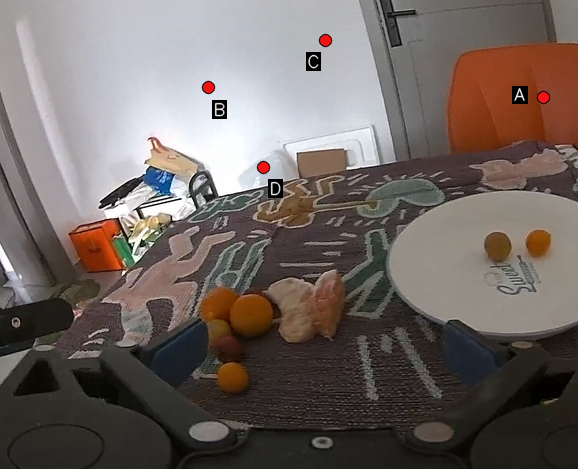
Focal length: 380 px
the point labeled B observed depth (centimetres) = 189
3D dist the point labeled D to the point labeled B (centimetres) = 55
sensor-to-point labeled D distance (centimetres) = 182
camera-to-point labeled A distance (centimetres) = 69
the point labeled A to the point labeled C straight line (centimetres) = 117
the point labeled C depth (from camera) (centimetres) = 162
